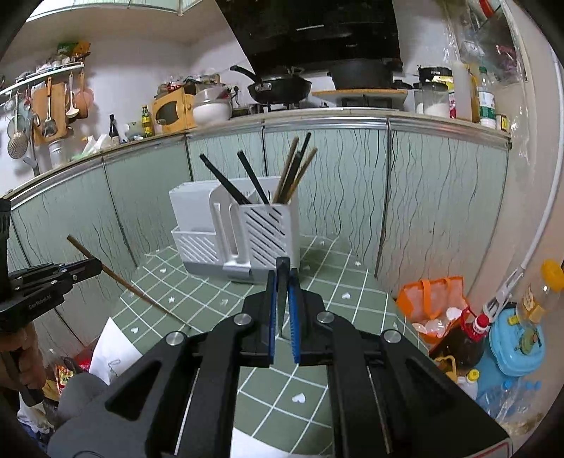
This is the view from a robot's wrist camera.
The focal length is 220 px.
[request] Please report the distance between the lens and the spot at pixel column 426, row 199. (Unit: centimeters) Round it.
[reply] 56 centimeters
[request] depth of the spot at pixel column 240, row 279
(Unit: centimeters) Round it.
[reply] 40 centimeters
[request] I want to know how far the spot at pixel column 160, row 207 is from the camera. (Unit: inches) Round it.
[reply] 35 inches
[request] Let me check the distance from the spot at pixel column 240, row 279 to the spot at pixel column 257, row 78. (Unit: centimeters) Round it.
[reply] 82 centimeters
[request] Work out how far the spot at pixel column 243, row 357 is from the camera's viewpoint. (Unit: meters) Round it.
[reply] 0.07 meters
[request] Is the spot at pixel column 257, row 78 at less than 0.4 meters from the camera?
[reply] no
